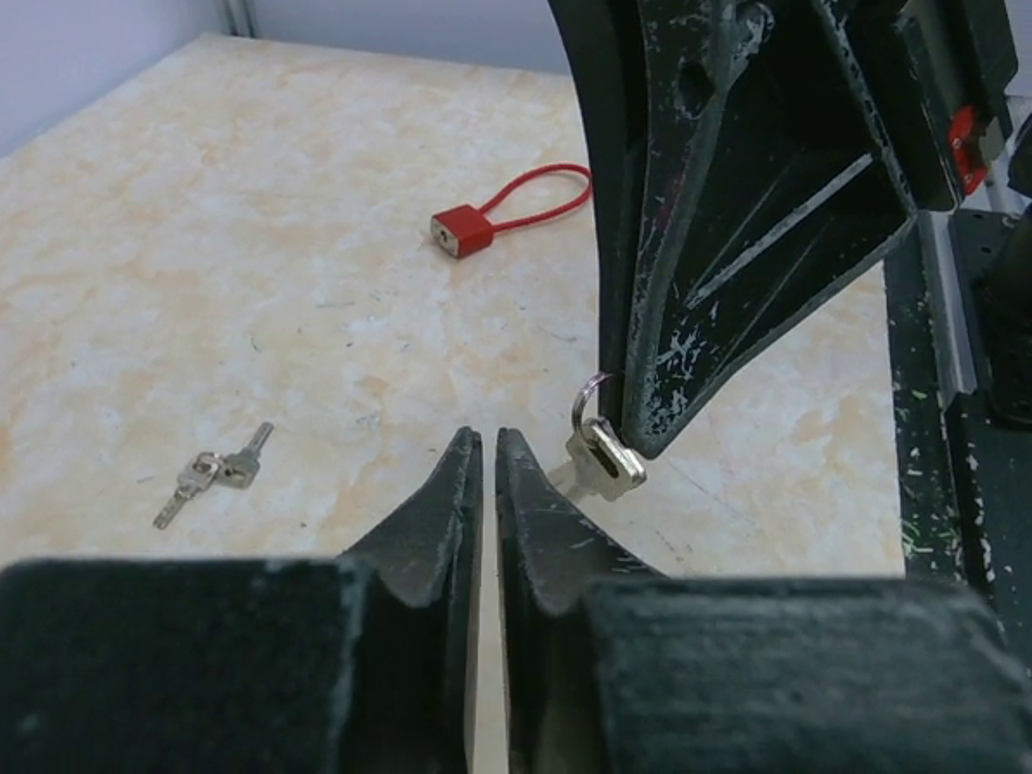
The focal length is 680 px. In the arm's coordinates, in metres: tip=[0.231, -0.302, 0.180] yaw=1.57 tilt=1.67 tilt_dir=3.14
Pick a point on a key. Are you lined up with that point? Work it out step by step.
Key: at (198, 475)
Spot straight below the gripper: (526, 712)
Gap right in the picture ≈ -0.164 m
Gap up in the picture ≈ 0.110 m
Picture right, in the arm's axes = (cos(yaw), sin(yaw)) = (cos(1.57), sin(1.57)) = (0.001, 1.000)
Picture up, in the arm's axes = (-sin(yaw), cos(yaw)) = (-1.000, 0.001)
Move = gap right × picture right + gap up × picture up = -0.164 × (0.001, 1.000) + 0.110 × (-1.000, 0.001) = (-0.110, -0.164) m
Target = tip + move = (0.231, -0.302) + (-0.110, -0.164) = (0.121, -0.466) m
Distance to move = √((-0.110)² + (-0.164)²) = 0.197 m
Lined up (within 0.02 m)? 0.197 ≥ 0.02, so no
